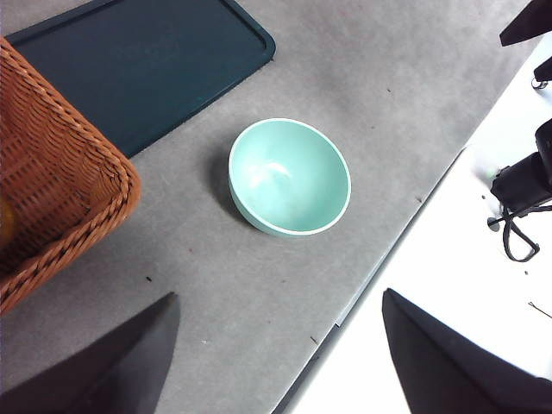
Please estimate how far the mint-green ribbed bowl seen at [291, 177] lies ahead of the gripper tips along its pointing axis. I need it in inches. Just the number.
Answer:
11.8
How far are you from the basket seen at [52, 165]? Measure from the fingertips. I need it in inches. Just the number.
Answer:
11.6
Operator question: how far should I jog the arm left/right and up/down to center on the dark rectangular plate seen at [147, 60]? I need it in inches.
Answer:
left by 5.7; up by 2.8
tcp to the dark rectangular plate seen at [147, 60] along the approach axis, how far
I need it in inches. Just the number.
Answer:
13.4
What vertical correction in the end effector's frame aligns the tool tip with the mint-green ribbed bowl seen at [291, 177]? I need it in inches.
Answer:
down by 1.8
